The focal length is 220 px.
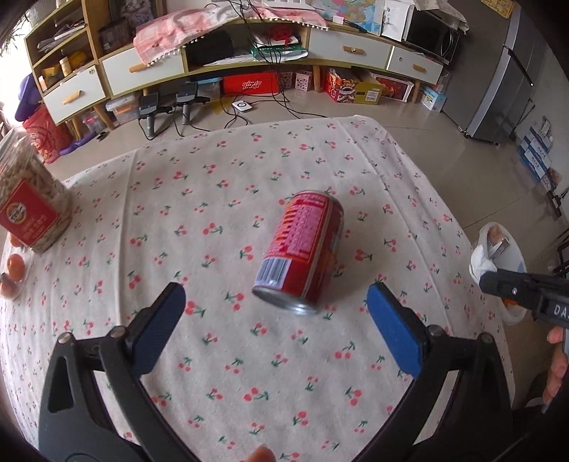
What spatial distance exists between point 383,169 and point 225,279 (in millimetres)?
228

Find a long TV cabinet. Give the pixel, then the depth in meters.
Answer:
(249, 64), 0.768 meters

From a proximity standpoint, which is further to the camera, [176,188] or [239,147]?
[239,147]

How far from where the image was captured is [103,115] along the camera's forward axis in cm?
74.0

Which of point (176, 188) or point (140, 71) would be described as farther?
point (140, 71)

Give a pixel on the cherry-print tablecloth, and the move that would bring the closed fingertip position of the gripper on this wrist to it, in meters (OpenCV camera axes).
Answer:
[213, 199], offset (-0.063, -0.059, 0.088)

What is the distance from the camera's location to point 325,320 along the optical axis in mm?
163

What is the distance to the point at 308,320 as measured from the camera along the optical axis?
0.533 ft

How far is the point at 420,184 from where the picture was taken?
25.6 centimetres

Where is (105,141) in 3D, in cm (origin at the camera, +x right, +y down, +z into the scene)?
(-84.6, -41.0, 78.7)

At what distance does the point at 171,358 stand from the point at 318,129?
318mm

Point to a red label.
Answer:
(30, 203)

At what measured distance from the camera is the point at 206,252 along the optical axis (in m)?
0.189

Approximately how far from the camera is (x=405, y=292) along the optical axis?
0.173m

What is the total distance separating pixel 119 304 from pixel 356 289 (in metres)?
0.214

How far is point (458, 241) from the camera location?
0.685 ft

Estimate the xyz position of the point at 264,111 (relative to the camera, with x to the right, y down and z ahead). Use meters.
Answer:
(-0.047, -0.496, 0.876)

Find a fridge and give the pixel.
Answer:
(505, 89)

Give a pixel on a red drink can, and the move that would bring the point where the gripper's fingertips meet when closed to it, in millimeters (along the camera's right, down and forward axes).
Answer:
(302, 251), offset (18, -17, 10)

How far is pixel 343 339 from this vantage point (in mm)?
154

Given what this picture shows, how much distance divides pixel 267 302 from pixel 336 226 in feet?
0.268

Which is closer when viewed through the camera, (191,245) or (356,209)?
(191,245)
